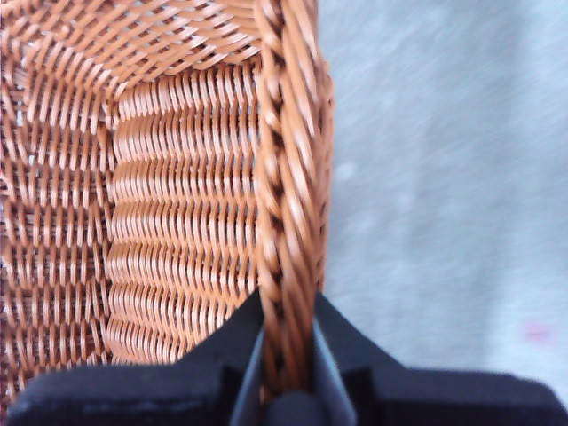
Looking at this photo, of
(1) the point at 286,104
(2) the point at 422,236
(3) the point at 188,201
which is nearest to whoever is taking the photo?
(1) the point at 286,104

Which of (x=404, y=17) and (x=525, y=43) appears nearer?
(x=525, y=43)

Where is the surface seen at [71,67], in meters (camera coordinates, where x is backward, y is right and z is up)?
(-0.211, -0.115, 0.076)

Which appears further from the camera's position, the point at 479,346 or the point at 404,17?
the point at 404,17

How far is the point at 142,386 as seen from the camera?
54 mm

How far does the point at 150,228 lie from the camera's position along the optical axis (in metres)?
0.208

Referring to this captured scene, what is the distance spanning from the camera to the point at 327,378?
87 millimetres

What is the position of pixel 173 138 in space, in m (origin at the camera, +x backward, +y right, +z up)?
(-0.206, -0.060, 0.037)

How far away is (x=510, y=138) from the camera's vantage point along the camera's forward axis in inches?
8.13

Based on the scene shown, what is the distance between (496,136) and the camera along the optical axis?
210mm

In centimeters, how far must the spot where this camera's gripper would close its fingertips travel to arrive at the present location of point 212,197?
7.0

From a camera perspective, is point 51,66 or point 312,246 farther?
point 51,66

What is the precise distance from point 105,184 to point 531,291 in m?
0.232

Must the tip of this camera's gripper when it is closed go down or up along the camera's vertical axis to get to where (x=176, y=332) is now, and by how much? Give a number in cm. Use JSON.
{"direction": "down", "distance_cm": 3.1}

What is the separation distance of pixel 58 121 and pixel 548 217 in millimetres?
254

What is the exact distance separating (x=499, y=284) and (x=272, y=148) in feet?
0.512

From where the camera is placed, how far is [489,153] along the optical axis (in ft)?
0.688

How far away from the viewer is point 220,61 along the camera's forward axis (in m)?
0.187

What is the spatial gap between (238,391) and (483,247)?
6.61 inches

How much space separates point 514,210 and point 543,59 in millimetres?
81

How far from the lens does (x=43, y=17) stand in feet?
0.589

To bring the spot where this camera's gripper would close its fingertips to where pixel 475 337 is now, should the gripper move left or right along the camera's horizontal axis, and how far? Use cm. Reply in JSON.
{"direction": "right", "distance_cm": 9.1}

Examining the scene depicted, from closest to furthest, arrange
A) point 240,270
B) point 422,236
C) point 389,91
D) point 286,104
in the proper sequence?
point 286,104 → point 240,270 → point 422,236 → point 389,91

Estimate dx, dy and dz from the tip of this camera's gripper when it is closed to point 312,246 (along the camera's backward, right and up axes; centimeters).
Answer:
(3.4, 0.6, 1.7)

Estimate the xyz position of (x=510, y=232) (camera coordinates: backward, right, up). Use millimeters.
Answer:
(-200, 109, -10)

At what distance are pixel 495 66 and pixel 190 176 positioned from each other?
0.171 meters

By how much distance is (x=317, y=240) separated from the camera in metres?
0.101
